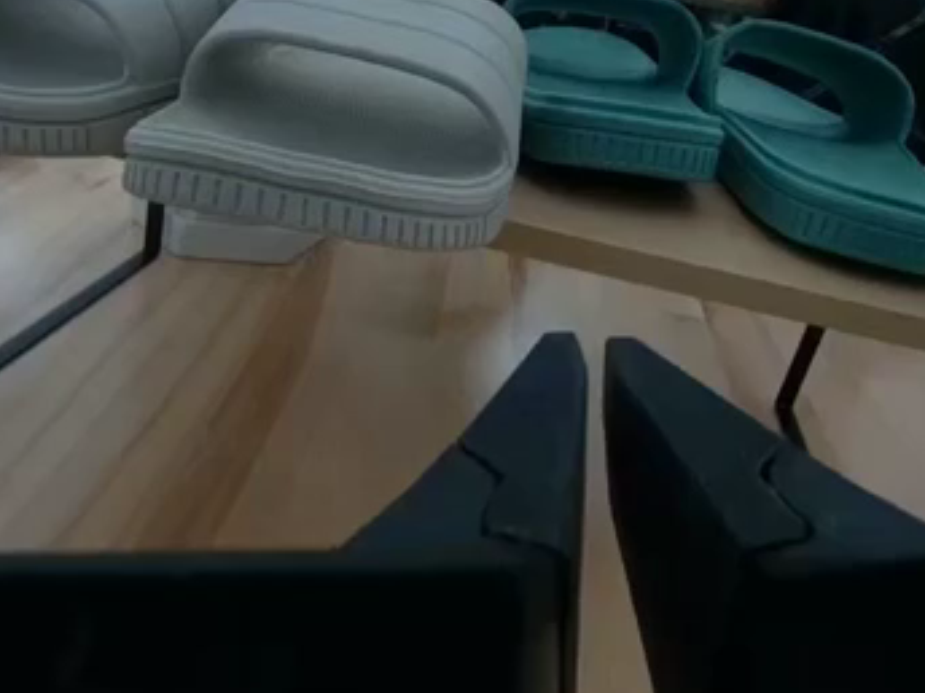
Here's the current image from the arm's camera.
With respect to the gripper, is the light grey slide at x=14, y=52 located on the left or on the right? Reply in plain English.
The light grey slide at x=14, y=52 lies to the gripper's left.
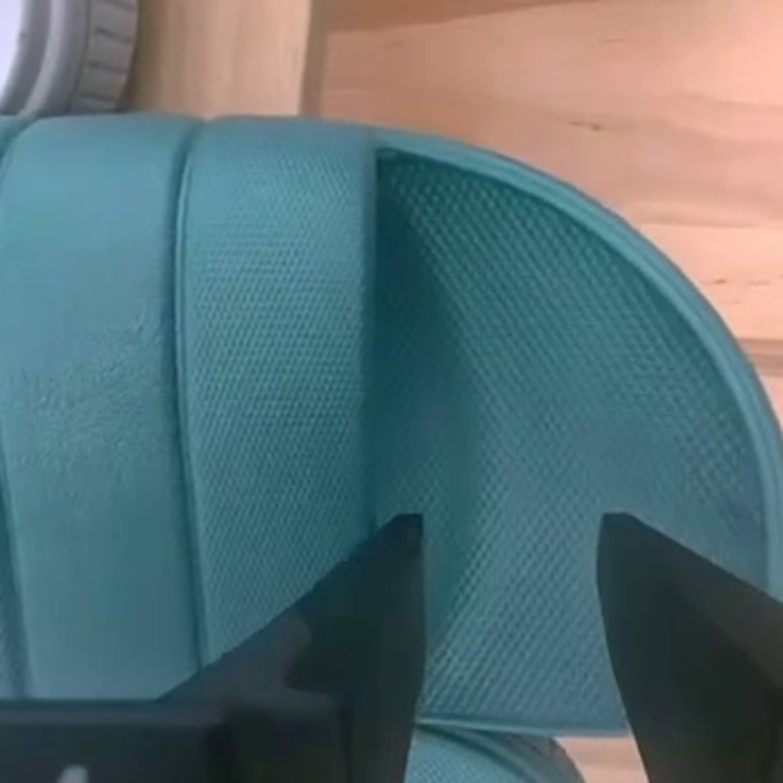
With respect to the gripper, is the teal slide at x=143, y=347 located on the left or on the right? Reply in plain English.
The teal slide at x=143, y=347 lies to the gripper's left.
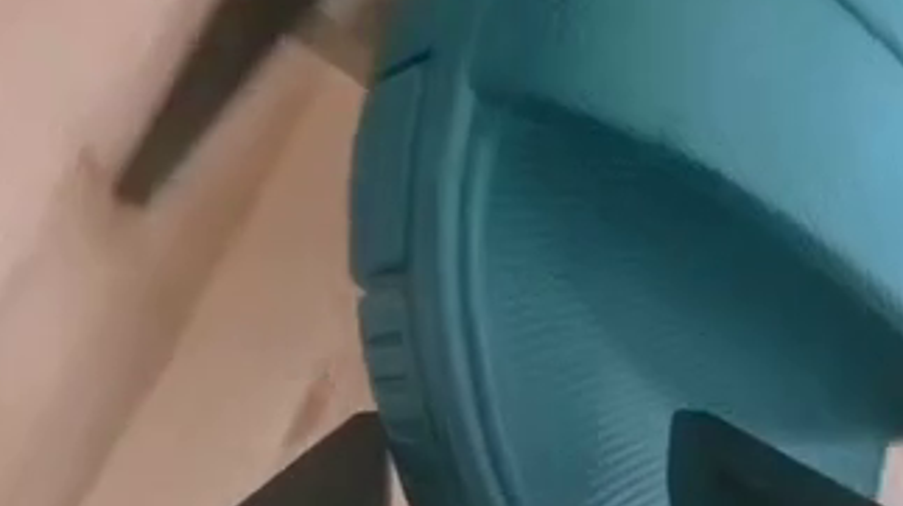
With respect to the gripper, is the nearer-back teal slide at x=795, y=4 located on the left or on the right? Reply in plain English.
The nearer-back teal slide at x=795, y=4 lies to the gripper's right.
